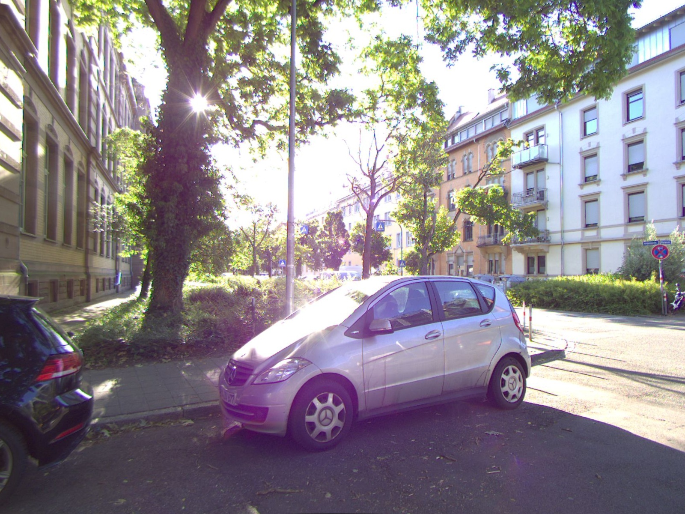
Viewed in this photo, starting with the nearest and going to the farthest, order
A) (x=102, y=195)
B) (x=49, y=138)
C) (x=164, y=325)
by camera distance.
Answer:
(x=164, y=325) → (x=49, y=138) → (x=102, y=195)

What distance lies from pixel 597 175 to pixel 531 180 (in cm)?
604

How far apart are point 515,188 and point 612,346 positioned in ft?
102

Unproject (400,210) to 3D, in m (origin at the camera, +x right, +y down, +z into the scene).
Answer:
(4.43, -3.37, 32.23)

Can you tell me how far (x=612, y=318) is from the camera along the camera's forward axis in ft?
46.3

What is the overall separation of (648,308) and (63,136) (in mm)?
23836

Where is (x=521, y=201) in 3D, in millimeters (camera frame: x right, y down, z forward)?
(14994, -4505, 35606)

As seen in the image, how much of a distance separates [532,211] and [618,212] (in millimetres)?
7312

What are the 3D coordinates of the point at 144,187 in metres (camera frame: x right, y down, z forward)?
(-4.42, -1.49, 9.35)

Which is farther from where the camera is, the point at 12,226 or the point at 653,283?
the point at 653,283

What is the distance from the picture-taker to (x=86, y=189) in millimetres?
18302

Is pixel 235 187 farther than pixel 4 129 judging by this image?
Yes

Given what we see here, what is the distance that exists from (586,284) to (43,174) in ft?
72.3

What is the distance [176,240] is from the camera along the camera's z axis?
32.0 ft

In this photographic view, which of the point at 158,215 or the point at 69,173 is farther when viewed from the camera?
the point at 69,173

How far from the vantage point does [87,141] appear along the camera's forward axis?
18047 mm

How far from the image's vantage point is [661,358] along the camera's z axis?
7720 millimetres

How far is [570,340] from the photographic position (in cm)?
1002

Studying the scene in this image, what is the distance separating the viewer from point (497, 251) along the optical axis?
3964 cm

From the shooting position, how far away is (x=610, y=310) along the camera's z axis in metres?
17.5

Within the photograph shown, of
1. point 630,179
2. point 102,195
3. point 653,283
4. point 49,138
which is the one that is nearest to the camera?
point 49,138

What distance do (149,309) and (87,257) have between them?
1187 centimetres

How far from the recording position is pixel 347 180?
60.4 ft
